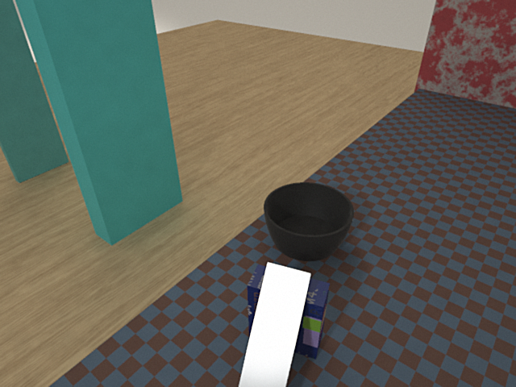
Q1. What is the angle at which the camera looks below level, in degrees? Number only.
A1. 35

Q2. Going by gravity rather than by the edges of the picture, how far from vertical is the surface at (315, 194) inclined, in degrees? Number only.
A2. 10

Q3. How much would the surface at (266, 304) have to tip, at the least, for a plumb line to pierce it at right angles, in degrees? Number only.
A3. 46

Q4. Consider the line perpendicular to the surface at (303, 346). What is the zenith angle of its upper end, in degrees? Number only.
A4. 90

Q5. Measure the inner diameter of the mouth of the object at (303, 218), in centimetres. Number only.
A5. 12.5

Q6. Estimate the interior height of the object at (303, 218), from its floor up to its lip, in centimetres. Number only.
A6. 5.6

